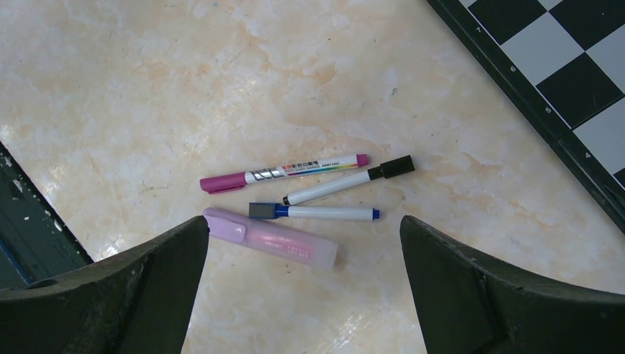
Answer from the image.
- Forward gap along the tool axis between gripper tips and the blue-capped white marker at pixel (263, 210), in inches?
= 2.6
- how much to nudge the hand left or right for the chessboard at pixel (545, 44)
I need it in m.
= right 0.158
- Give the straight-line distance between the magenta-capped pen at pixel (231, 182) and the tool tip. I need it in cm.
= 13.6
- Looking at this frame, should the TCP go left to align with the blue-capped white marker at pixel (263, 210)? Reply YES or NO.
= YES
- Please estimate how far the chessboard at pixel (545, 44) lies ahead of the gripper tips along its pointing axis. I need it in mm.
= 121
